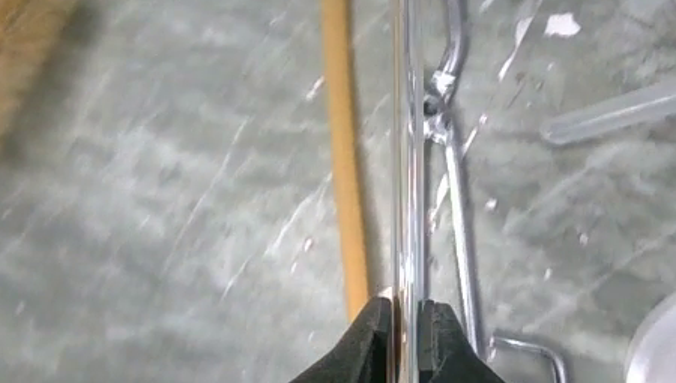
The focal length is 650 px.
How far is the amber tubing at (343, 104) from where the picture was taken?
20.0 centimeters

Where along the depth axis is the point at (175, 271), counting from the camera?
23.3 centimeters

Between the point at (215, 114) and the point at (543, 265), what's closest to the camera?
the point at (543, 265)

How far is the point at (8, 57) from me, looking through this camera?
22.0 centimeters

